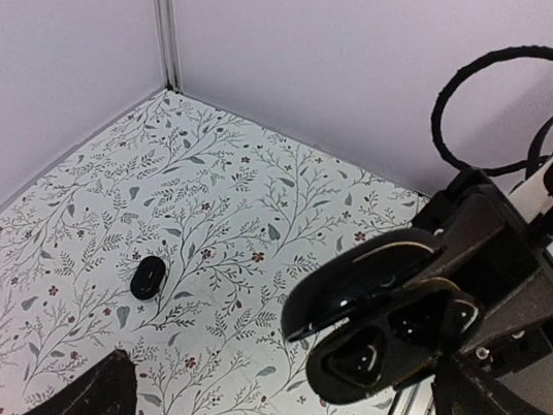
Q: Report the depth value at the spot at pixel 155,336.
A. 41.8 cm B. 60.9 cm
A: A
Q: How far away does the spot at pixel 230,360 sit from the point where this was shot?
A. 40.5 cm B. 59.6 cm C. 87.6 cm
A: A
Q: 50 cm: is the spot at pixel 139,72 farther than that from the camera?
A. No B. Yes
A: B
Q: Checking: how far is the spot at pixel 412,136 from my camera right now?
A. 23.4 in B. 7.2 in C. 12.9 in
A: A
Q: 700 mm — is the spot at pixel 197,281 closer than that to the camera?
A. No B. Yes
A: B
